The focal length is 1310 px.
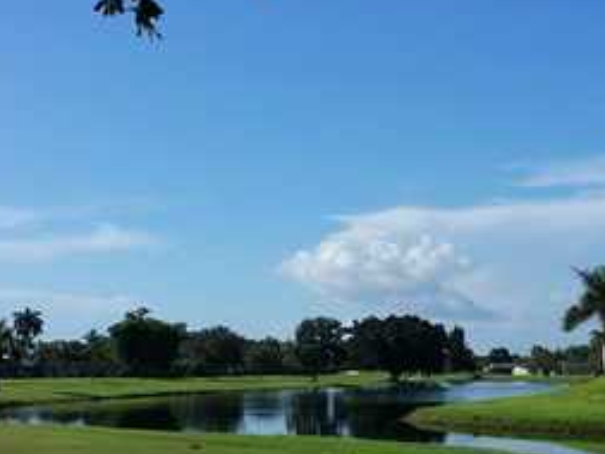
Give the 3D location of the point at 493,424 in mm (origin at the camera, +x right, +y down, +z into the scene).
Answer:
(8756, 9033, 59148)

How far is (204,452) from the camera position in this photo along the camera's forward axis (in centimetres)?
2466

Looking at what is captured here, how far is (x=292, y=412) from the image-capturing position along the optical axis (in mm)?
79476

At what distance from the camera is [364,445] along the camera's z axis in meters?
28.8

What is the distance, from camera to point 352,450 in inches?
1031

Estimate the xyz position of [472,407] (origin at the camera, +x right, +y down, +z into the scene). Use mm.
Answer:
(9125, 9707, 69566)

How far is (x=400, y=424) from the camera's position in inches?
2483

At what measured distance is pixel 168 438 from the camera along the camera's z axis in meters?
30.7

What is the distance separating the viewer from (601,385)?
246ft

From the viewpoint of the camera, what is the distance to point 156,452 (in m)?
24.6

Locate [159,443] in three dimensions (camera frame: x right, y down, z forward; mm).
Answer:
(-3069, 4650, 28179)

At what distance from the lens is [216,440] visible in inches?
1174
